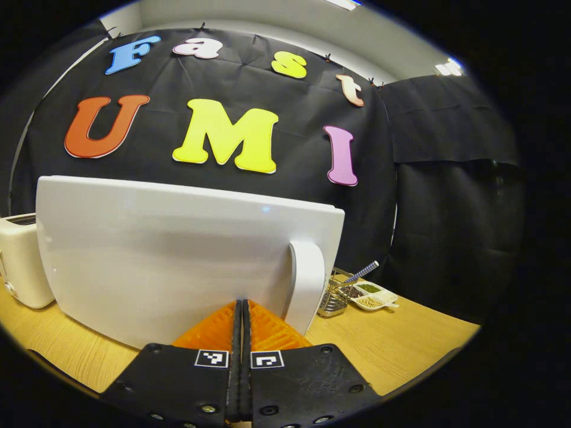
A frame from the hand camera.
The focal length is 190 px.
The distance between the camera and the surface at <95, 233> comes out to 8.9 centimeters.
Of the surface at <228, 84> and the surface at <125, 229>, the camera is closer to the surface at <125, 229>.
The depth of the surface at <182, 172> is 51.8 centimeters.
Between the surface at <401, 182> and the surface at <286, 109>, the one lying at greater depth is the surface at <401, 182>.
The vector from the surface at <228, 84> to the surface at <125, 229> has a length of 75.4 centimeters.
